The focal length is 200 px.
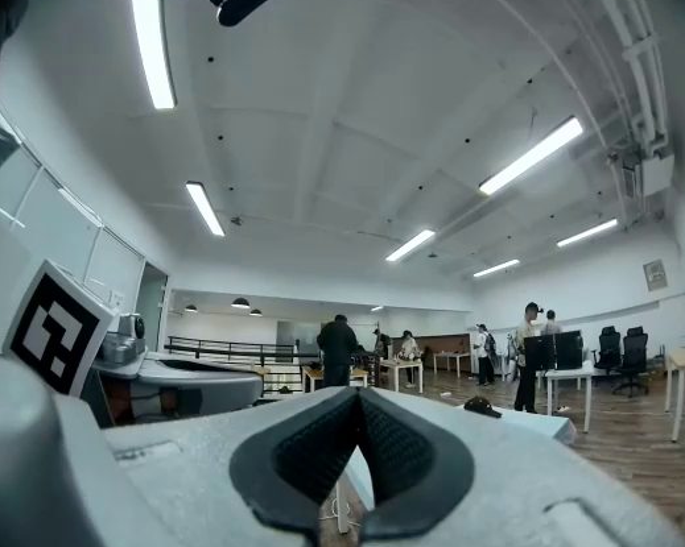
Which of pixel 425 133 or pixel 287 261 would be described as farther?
pixel 287 261

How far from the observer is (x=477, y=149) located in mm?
2006

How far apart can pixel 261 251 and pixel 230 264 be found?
0.703 m

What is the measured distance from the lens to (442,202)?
307.6cm

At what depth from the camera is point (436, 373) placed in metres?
5.819

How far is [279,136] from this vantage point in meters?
2.230

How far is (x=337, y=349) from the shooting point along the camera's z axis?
8.576 ft

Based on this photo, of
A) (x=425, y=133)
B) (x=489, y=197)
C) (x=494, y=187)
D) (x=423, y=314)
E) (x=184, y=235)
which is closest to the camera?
(x=494, y=187)

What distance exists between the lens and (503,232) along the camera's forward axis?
3367mm

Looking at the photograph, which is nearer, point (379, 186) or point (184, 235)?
point (379, 186)

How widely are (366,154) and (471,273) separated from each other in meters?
4.824

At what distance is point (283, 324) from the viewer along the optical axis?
713.5 centimetres

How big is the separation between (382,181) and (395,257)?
1306mm

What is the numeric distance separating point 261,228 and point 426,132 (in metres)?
3.590

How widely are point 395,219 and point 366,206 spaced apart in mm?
658

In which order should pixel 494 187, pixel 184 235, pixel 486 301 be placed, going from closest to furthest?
pixel 494 187
pixel 184 235
pixel 486 301

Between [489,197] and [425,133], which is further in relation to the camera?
[489,197]

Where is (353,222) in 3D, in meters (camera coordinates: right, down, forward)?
(0.207, -1.051, 3.985)

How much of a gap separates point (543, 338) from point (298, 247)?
4582 millimetres

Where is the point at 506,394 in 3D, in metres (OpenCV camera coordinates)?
(3.328, 2.468, 2.846)

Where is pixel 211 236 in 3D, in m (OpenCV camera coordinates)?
(-2.787, -0.811, 3.868)

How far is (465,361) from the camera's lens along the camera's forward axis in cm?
547.2

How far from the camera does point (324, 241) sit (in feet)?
15.066
